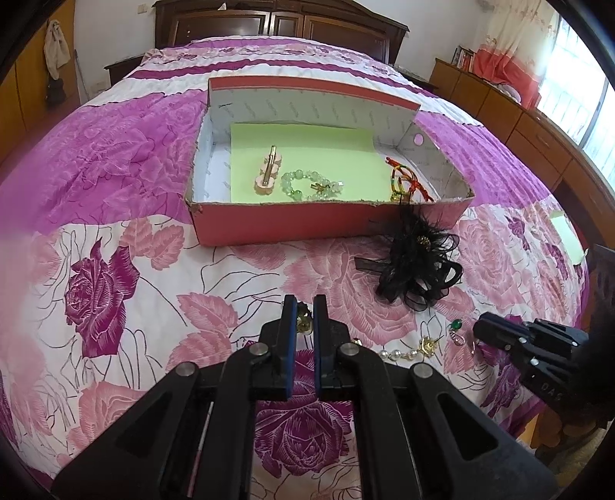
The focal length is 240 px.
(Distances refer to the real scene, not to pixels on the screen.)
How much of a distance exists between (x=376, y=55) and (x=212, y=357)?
216.0 cm

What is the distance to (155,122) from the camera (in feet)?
0.83

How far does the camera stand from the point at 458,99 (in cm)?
143.4

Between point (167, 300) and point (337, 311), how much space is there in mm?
119

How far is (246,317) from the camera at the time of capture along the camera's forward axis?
0.15 meters

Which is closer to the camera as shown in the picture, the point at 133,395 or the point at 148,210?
the point at 133,395

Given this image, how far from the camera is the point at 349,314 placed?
0.16m

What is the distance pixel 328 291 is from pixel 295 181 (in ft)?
0.38

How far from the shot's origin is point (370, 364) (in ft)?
0.22

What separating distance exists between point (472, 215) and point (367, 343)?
0.24 metres

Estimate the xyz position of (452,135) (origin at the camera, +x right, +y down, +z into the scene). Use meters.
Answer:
(0.371, -0.274, 0.455)

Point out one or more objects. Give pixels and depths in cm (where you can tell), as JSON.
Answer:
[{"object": "small gold ornament", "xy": [304, 321], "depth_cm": 11.8}, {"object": "red cardboard box", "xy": [308, 225], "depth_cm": 17.2}, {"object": "pink-and-gold hair clip", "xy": [269, 169], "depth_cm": 22.2}, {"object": "green bead bracelet", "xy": [308, 185]}, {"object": "red-and-gold cord ornament", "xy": [404, 181]}, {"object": "black feathered hair flower", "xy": [417, 262], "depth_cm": 16.2}]

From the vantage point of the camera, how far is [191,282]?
152mm

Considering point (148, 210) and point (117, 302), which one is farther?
point (148, 210)

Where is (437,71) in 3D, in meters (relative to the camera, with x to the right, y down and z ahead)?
(1.305, -1.697, 1.545)

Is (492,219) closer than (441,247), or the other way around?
(441,247)

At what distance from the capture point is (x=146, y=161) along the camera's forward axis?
0.726 feet

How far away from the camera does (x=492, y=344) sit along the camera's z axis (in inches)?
5.11
